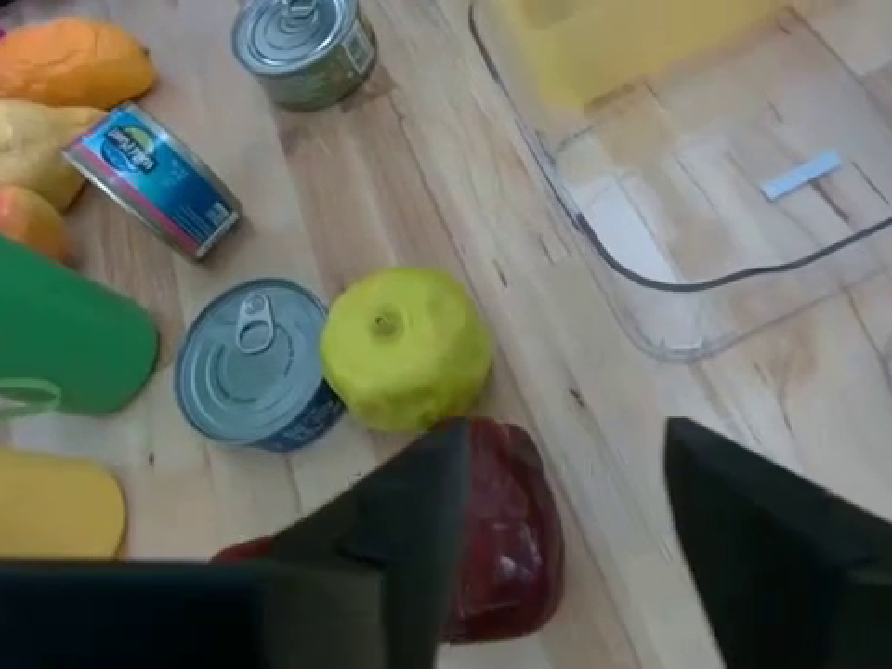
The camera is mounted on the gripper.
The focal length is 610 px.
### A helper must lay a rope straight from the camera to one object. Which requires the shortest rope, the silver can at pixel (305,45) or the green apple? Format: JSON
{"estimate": "the green apple"}

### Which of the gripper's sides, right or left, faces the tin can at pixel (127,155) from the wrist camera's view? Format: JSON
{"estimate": "left"}

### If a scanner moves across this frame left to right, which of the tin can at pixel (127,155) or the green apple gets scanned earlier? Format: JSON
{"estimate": "the tin can"}

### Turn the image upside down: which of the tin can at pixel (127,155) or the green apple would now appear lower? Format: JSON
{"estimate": "the tin can"}

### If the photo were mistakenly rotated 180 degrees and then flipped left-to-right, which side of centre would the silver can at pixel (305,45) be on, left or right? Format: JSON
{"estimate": "left"}

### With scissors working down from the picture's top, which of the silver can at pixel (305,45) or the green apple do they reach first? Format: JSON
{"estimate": "the silver can"}

